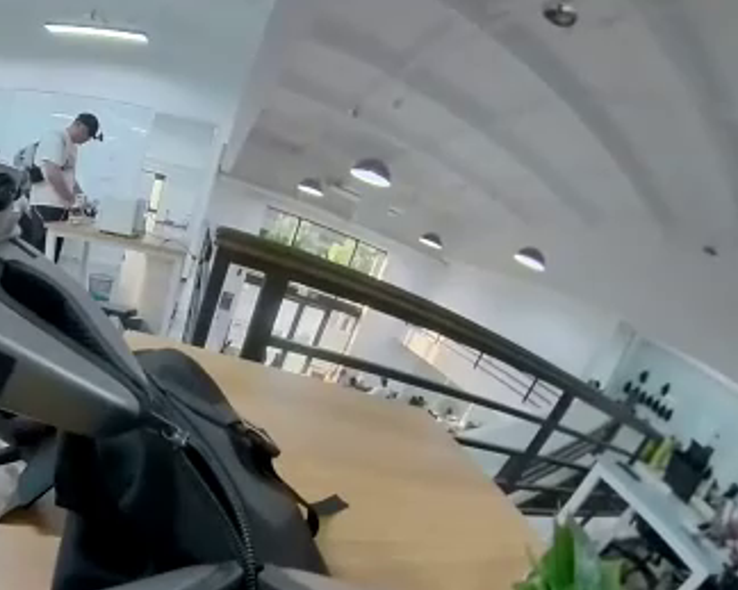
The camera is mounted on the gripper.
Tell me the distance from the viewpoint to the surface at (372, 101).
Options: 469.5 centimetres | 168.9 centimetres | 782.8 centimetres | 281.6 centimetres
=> 469.5 centimetres
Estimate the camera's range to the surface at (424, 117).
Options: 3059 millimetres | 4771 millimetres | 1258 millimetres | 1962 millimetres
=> 4771 millimetres
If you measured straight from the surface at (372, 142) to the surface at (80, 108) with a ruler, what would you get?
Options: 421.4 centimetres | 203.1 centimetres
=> 421.4 centimetres
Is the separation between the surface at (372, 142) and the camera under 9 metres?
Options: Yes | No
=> Yes
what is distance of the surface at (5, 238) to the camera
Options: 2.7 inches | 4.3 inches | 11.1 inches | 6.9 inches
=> 4.3 inches
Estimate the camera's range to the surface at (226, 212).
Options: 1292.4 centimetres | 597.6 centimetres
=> 597.6 centimetres
